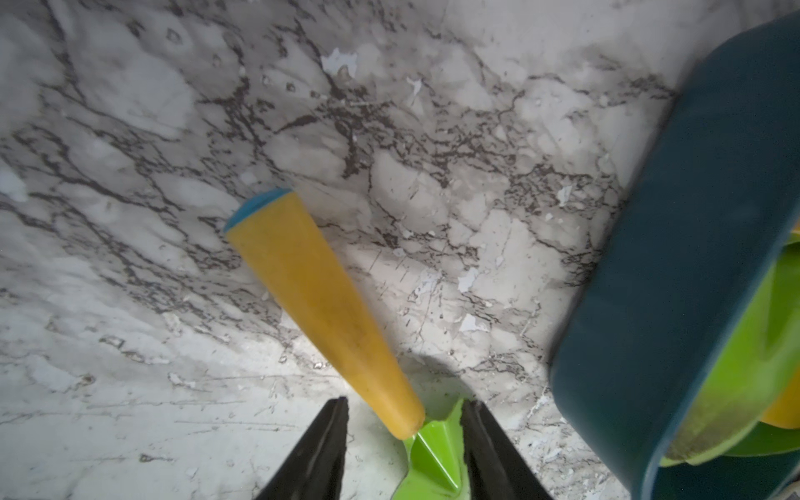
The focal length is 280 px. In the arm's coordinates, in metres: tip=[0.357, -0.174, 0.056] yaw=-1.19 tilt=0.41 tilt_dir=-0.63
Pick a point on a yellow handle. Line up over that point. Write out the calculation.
Yellow handle: pixel (279, 242)
Where the gripper would land: (391, 386)
Error right in the image ≈ -0.033 m
Error up in the image ≈ 0.055 m
Image right, in the arm's axes = (cos(yaw), sin(yaw)) = (cos(-1.19), sin(-1.19)) = (0.372, -0.928)
Image up, in the arm's axes = (-sin(yaw), cos(yaw)) = (0.928, 0.372)
Move = error right · image right + error up · image up = -0.033 · (0.372, -0.928) + 0.055 · (0.928, 0.372) = (0.039, 0.051) m
Target = tip + move = (0.357, -0.174) + (0.039, 0.051) = (0.396, -0.123) m
Length of the move = √(0.039² + 0.051²) = 0.064 m
Already lined up (within 0.02 m)? 0.064 ≥ 0.02, so no
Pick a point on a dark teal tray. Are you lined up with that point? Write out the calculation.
Dark teal tray: pixel (712, 211)
Where the gripper would land: (391, 386)
Error right in the image ≈ 0.135 m
Error up in the image ≈ 0.060 m
Image right, in the arm's axes = (cos(yaw), sin(yaw)) = (cos(-1.19), sin(-1.19)) = (0.372, -0.928)
Image up, in the arm's axes = (-sin(yaw), cos(yaw)) = (0.928, 0.372)
Move = error right · image right + error up · image up = 0.135 · (0.372, -0.928) + 0.060 · (0.928, 0.372) = (0.106, -0.103) m
Target = tip + move = (0.357, -0.174) + (0.106, -0.103) = (0.463, -0.277) m
Length of the move = √(0.106² + (-0.103)²) = 0.148 m
Lined up (within 0.02 m)? 0.148 ≥ 0.02, so no
